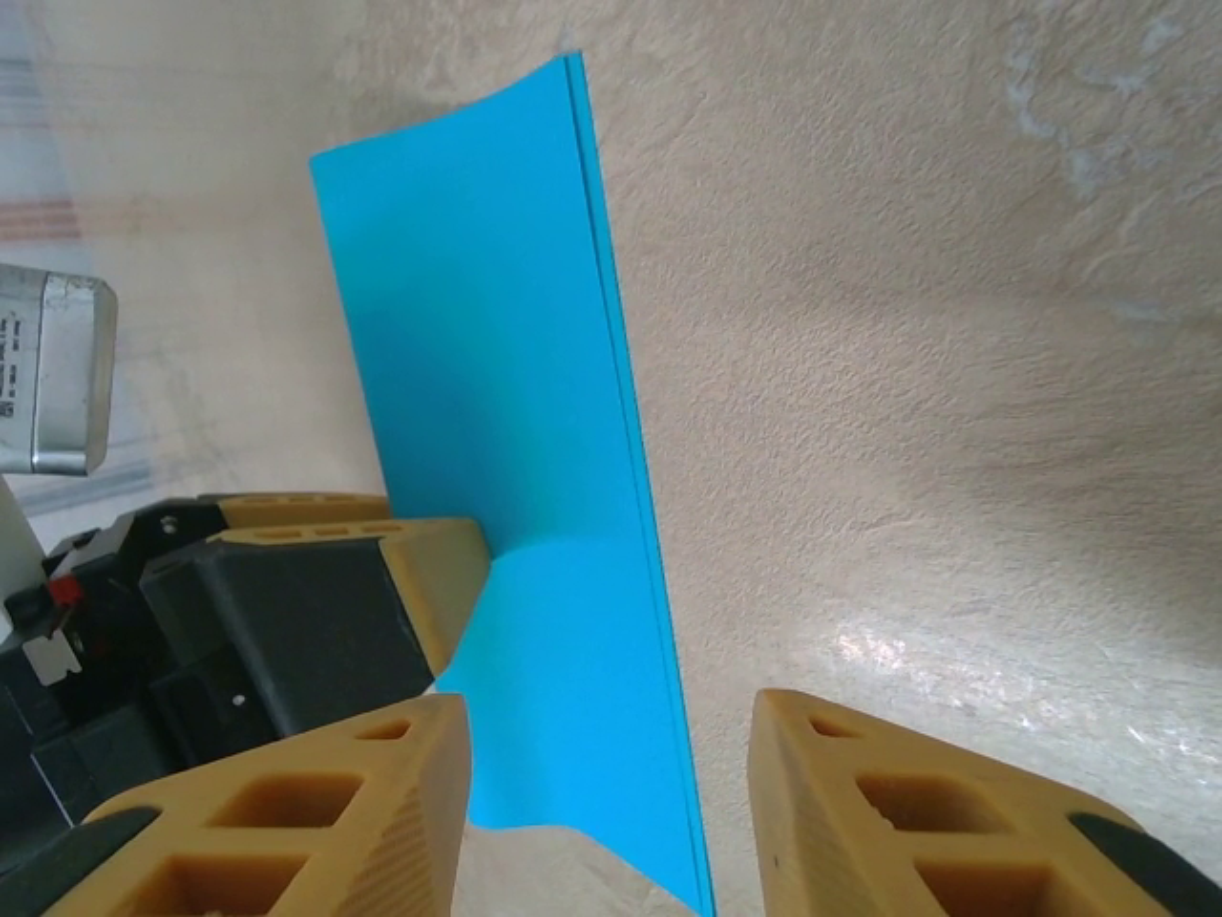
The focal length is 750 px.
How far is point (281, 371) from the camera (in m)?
0.312
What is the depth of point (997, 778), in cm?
7.0
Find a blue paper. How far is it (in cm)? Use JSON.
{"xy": [468, 234], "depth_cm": 17.8}
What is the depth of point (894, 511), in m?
0.117
